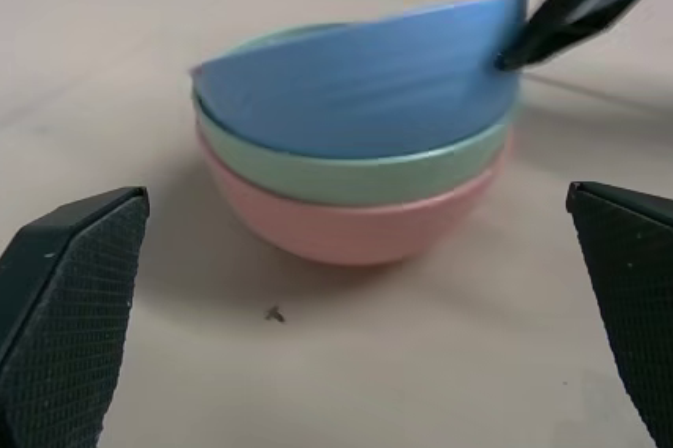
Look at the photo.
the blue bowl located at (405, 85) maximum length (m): 0.096
